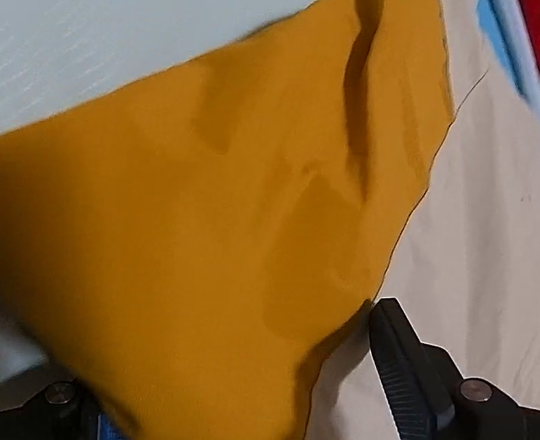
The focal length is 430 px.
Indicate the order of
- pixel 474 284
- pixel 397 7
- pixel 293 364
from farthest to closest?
pixel 474 284 → pixel 397 7 → pixel 293 364

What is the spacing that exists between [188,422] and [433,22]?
0.644 ft

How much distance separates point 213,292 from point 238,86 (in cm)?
5.5

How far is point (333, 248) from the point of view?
0.122m

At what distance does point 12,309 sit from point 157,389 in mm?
38

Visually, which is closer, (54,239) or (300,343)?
(54,239)

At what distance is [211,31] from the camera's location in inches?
5.13

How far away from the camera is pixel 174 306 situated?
89 mm

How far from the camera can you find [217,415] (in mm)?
91

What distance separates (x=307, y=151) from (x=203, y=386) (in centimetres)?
7.2

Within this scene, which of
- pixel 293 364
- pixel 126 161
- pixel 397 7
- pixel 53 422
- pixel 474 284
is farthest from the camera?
pixel 474 284

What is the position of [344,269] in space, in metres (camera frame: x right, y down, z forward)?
(0.022, 0.014, 0.122)

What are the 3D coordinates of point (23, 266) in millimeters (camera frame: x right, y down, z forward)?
(-49, 10, 76)

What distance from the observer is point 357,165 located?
0.135 metres

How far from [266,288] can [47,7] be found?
9.3cm

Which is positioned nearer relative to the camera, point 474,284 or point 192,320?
point 192,320

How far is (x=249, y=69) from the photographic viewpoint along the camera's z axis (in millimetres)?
117

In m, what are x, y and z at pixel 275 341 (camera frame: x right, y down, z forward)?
(0.001, 0.031, 0.108)

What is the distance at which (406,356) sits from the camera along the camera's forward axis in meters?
0.094

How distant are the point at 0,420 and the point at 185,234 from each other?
5.8cm

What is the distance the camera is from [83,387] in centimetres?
8.1

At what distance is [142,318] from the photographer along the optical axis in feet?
0.274
